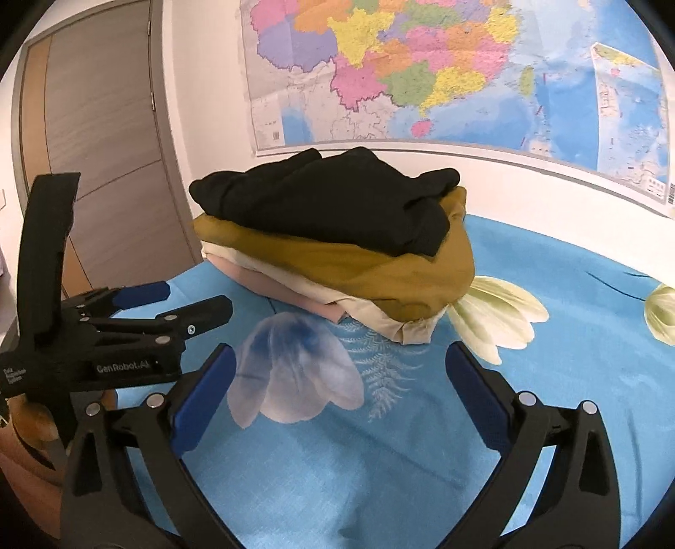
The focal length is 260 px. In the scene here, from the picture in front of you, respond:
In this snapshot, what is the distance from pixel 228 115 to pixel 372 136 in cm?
56.1

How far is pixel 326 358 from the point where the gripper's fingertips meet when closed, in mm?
108

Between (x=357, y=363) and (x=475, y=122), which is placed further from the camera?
(x=475, y=122)

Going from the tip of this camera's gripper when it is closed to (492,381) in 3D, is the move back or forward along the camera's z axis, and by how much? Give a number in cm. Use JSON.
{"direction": "back", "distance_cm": 5.5}

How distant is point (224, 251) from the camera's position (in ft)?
1.156

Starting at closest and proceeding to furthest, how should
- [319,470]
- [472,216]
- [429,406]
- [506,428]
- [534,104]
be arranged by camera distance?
[506,428] < [319,470] < [429,406] < [534,104] < [472,216]

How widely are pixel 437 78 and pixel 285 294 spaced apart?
0.364 metres

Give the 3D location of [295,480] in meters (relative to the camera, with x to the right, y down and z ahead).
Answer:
(-0.031, 0.143, 0.133)

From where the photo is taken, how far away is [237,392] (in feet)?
0.659

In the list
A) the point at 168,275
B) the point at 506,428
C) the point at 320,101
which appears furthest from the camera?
the point at 168,275

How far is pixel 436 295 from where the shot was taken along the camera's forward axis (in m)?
0.211

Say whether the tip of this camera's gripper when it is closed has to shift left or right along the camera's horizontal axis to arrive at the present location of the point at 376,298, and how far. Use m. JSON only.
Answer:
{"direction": "right", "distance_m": 0.030}

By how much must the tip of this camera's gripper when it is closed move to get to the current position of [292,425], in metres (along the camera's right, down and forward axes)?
(-0.038, 0.081, 0.044)

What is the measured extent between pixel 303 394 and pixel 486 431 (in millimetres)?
161

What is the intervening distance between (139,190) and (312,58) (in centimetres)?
109.5

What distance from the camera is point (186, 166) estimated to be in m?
1.103

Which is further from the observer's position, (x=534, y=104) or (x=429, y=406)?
(x=534, y=104)

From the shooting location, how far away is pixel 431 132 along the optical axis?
33.5 cm

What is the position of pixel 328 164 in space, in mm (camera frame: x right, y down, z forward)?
(-12, -113, 257)

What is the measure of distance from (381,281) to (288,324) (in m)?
0.117

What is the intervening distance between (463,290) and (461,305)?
3.5 centimetres

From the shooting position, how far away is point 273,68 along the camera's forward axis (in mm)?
458

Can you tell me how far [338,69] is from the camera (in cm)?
36.6

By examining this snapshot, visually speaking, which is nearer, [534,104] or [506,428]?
[506,428]

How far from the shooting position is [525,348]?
19.4cm

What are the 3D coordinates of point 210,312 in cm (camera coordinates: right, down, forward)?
(-7.4, 2.3, 13.3)

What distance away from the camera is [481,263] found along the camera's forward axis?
32.7cm
